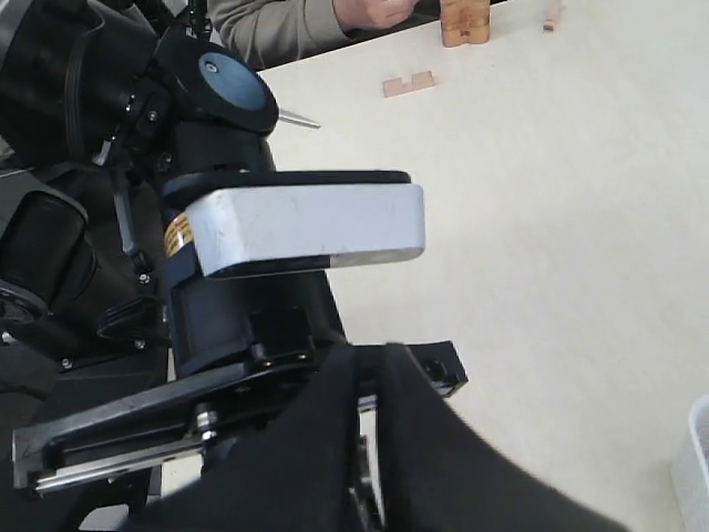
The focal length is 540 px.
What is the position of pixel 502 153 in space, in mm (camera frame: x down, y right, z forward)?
(-94, 155, 573)

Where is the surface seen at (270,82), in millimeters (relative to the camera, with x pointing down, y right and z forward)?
(-215, -111, 733)

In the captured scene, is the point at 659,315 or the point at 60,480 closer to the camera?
the point at 60,480

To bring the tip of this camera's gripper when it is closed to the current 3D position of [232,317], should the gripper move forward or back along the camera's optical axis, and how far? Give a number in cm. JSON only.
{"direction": "forward", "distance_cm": 5.9}

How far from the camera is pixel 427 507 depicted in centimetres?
6.2

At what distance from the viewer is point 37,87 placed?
0.222m

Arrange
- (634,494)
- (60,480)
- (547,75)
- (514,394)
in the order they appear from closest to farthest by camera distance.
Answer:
(60,480) → (634,494) → (514,394) → (547,75)

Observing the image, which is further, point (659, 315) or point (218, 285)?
point (659, 315)

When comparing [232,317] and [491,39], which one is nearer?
[232,317]

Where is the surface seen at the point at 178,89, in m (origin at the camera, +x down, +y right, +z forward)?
(-0.065, -0.074, 0.233)

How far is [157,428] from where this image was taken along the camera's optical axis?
0.166 m

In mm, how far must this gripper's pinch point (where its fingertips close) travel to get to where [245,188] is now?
78

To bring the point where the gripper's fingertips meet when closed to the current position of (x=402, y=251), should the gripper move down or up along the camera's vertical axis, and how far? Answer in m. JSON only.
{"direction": "up", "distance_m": 0.031}

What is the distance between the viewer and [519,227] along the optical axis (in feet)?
1.693

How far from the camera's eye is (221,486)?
0.063m

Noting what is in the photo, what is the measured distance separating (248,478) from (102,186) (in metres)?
1.917

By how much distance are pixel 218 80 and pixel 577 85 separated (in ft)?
1.579

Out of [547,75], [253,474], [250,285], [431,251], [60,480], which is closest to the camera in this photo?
[253,474]

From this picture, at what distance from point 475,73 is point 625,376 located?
0.388 m

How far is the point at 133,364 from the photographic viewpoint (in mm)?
500

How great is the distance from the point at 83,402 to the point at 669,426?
0.479 m

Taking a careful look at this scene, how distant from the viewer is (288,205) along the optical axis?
17.1 cm

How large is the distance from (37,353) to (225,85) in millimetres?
388

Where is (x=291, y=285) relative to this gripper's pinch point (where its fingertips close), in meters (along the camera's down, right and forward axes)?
(-0.019, -0.023, 0.070)

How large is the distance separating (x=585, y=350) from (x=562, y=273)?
73 mm

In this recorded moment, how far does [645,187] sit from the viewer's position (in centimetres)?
51.0

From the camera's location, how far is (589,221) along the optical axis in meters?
0.503
